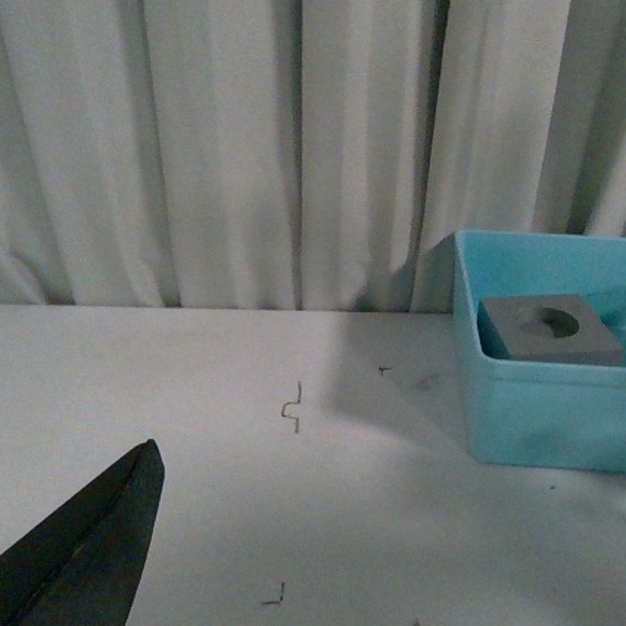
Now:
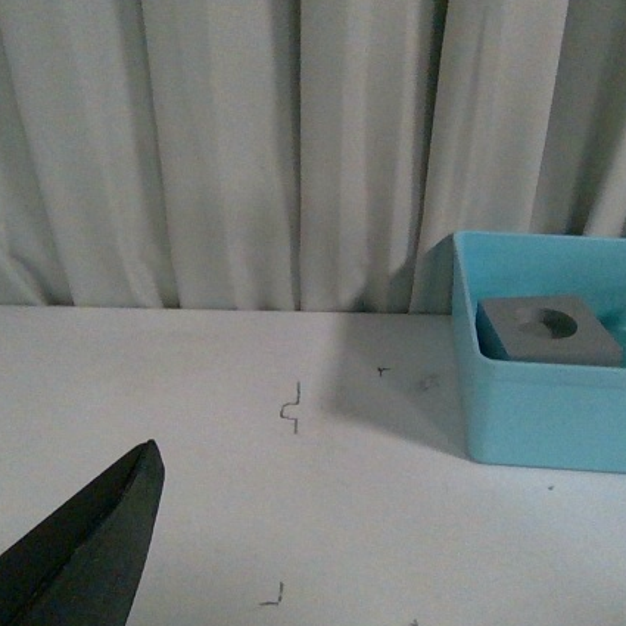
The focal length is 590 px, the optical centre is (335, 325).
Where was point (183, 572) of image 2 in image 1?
[184, 571]
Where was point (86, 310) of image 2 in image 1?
[86, 308]
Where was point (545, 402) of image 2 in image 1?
[547, 402]
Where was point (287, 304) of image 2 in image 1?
[289, 303]
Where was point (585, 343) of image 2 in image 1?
[587, 343]
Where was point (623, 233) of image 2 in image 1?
[625, 233]
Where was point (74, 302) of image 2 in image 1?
[75, 301]
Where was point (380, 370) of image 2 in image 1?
[381, 369]
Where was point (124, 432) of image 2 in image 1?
[124, 431]
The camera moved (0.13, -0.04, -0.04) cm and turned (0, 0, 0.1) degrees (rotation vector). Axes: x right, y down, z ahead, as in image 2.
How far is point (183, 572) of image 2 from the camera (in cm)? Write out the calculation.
Match in image 1: (184, 571)
Lens distortion: small
Corrected for the turn = (184, 571) rotated by (0, 0, -0.1) degrees = (184, 571)
Shift in x = 184 − 183 = 1 px, too small to triangulate
Estimated depth ≈ 38.3 cm
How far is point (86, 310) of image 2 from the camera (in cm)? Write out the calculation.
Match in image 1: (86, 308)
Lens distortion: small
Corrected for the turn = (86, 308) rotated by (0, 0, -0.1) degrees = (86, 308)
Shift in y = 308 − 310 = -2 px, too small to triangulate
Estimated depth ≈ 65.9 cm
